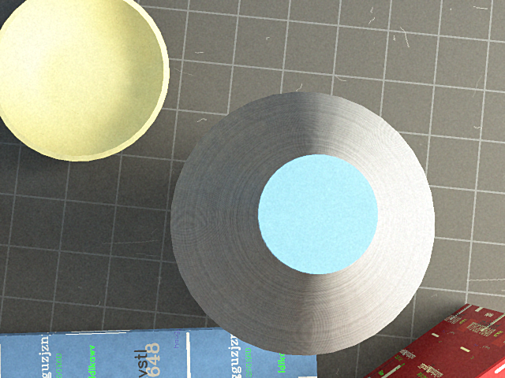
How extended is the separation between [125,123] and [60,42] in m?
0.063

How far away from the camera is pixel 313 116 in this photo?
297 millimetres

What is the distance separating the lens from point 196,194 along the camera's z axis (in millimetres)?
301

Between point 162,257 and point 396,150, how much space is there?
0.873ft

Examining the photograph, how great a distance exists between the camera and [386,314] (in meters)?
0.307

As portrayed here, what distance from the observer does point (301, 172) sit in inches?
9.38

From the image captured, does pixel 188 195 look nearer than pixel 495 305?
Yes

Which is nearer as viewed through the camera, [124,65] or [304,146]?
[304,146]

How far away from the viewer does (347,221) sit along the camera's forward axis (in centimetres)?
23.7

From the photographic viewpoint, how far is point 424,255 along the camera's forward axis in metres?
0.309

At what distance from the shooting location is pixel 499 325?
44.5cm

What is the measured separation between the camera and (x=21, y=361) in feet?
1.730

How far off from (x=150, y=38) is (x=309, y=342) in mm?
277

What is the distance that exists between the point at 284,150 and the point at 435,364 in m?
0.222

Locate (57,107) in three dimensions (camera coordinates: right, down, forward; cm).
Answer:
(-11.2, -4.7, 54.9)

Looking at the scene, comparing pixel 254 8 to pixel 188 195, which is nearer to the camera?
pixel 188 195

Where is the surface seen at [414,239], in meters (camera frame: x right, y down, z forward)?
(0.051, 0.016, 0.298)
